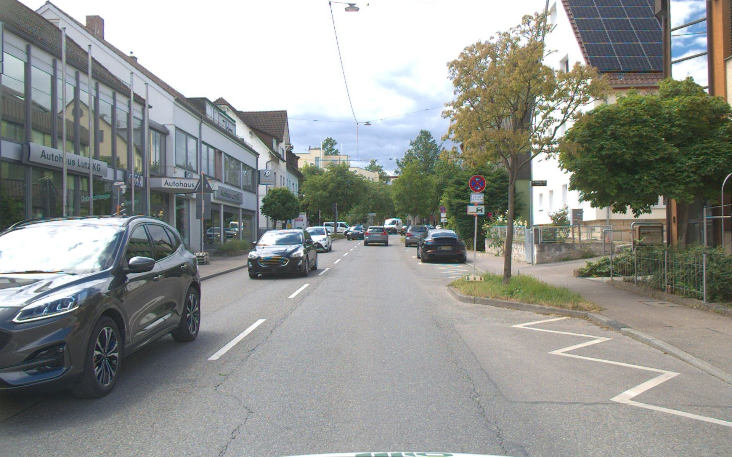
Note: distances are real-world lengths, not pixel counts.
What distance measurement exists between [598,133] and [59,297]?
441 inches

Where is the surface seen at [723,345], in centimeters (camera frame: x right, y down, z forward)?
(425, 139, 745)

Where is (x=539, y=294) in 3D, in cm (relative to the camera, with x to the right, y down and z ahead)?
(323, 128, 1186)

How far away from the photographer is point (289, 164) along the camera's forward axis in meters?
67.4

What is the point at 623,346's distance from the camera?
25.4ft

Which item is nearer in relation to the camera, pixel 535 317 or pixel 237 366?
pixel 237 366

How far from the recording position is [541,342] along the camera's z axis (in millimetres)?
7953

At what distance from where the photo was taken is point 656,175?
506 inches

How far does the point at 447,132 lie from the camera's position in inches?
590

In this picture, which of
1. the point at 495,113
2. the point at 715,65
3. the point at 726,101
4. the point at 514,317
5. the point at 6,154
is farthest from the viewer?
the point at 6,154

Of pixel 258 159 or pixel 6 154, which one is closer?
pixel 6 154

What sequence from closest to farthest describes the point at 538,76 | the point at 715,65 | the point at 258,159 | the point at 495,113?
the point at 538,76, the point at 495,113, the point at 715,65, the point at 258,159

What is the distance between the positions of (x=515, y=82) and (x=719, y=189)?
516 centimetres

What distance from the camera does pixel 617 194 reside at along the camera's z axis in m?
13.2

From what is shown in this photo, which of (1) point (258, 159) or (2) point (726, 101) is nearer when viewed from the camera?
(2) point (726, 101)

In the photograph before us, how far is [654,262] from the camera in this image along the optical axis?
13129 mm

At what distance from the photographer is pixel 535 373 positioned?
6.23 m

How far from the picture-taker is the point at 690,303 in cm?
1099

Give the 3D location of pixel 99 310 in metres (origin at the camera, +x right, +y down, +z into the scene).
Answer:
(-2.40, 0.72, 5.43)

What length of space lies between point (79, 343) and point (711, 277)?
10.2 m

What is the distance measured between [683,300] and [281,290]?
8432mm

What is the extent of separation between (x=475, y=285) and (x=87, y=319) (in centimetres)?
912

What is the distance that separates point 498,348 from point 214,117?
120 feet
